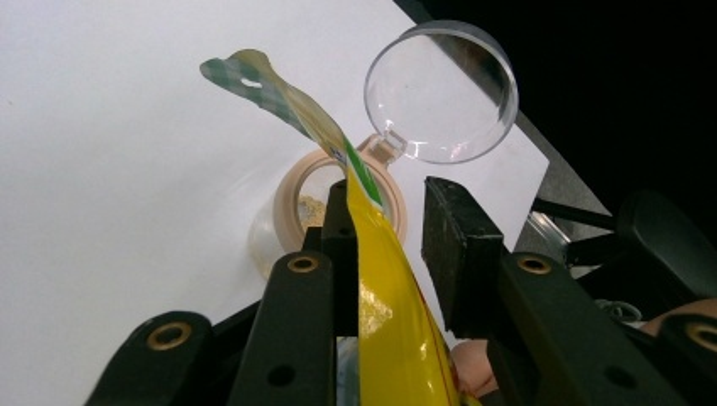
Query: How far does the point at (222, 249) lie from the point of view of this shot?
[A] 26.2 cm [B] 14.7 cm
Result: [A] 26.2 cm
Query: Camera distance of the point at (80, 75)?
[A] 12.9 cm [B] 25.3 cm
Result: [B] 25.3 cm
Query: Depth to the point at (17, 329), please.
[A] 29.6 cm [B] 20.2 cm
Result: [B] 20.2 cm
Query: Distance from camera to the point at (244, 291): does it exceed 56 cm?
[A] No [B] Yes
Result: [A] No
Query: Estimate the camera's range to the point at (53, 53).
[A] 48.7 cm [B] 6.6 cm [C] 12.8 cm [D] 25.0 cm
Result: [D] 25.0 cm
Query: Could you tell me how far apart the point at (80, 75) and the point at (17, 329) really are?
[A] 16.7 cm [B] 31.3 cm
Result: [A] 16.7 cm
